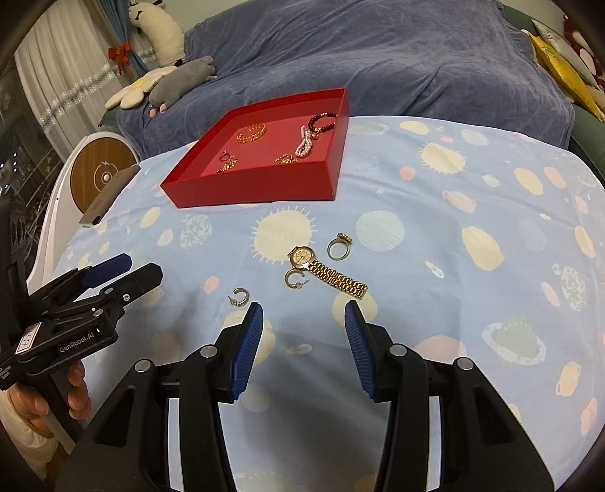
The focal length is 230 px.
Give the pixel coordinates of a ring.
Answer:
(337, 246)

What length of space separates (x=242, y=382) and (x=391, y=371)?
0.176ft

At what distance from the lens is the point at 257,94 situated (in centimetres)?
72.8

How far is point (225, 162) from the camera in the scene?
1.177 feet

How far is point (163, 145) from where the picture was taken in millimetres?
960

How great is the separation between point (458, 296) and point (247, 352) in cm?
15.8

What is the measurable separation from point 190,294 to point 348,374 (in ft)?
0.552

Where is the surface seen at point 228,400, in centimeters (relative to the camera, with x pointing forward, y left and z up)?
(6.0, 2.4, -5.0)

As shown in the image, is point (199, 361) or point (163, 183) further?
point (163, 183)

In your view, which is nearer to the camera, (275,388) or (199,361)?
(199,361)

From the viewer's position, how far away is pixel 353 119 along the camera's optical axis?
348mm

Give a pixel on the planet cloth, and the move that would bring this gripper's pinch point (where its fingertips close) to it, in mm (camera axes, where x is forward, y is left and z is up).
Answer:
[473,189], offset (76, -190, 99)

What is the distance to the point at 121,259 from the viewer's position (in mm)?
178

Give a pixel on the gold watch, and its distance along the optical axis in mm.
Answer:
(325, 271), 195 mm

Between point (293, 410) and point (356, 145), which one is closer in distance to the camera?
point (293, 410)

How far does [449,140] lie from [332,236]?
24.2 cm

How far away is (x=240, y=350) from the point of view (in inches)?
3.11

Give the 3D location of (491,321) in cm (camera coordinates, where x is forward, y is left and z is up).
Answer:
(12.9, -14.6, -5.9)

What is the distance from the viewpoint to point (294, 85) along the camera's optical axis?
679 mm

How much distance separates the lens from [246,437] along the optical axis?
12.5cm
